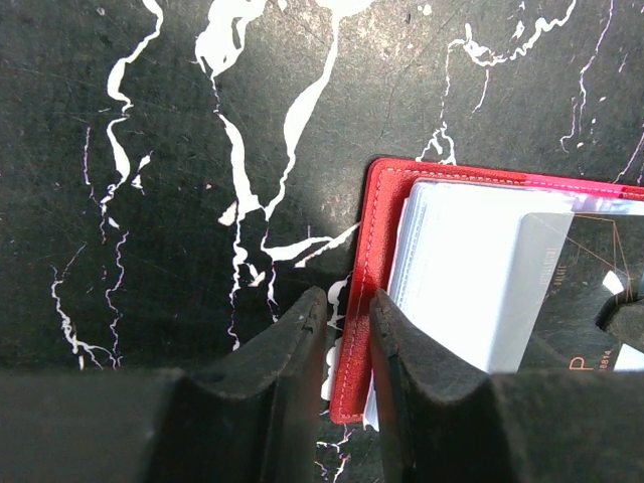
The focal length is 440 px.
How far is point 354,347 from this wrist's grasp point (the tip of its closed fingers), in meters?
0.022

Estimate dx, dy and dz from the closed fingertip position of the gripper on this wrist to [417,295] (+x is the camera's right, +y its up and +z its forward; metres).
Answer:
(0.025, 0.000, 0.001)

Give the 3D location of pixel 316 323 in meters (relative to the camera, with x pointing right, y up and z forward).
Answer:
(-0.001, -0.024, 0.125)

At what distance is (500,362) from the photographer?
0.164m

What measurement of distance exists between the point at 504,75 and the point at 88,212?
5.19 inches

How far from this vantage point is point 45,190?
0.396 ft

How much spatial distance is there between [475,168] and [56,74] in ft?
0.403

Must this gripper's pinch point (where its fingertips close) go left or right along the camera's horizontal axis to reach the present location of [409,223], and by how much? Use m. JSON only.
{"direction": "right", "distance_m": 0.021}

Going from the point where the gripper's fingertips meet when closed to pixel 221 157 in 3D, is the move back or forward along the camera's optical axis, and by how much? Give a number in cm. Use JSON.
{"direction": "back", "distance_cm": 2.2}

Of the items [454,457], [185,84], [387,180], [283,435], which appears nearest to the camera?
[454,457]

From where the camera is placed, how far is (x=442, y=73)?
0.131 metres

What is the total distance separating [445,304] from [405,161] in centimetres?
5.3

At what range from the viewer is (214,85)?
120 mm

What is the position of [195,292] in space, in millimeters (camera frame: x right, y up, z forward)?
(-40, -16, 140)

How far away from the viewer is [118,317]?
0.138 meters

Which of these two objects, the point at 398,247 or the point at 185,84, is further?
the point at 398,247

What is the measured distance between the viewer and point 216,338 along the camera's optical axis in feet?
0.486

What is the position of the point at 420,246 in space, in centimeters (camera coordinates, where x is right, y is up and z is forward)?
(3.3, -0.2, 14.3)

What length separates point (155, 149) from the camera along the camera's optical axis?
12.3 cm

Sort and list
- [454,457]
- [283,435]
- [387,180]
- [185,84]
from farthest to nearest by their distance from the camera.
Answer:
[387,180], [185,84], [283,435], [454,457]

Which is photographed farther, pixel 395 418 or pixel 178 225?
pixel 178 225

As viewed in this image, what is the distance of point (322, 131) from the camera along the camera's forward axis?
0.427 ft

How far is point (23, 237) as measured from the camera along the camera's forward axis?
0.124 meters

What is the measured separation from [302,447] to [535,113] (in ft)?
0.415

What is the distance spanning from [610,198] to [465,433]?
149 millimetres

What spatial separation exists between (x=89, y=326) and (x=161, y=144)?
0.061 m

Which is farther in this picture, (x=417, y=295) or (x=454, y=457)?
(x=417, y=295)
